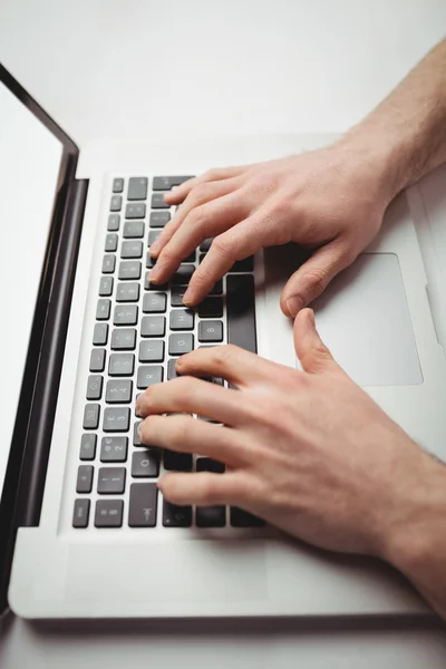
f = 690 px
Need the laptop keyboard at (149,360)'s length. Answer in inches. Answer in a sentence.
Along its longest axis, the laptop keyboard at (149,360) measures 10 in.
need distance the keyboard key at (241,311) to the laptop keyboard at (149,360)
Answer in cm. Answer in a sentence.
The laptop keyboard at (149,360) lies at a distance from the keyboard key at (241,311) of about 8 cm.
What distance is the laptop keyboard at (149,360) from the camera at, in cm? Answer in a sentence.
Along the camera's viewing axis, the laptop keyboard at (149,360) is 51 cm out.
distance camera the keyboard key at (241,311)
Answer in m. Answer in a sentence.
The z-distance from the camera to the keyboard key at (241,311) is 0.53 m.
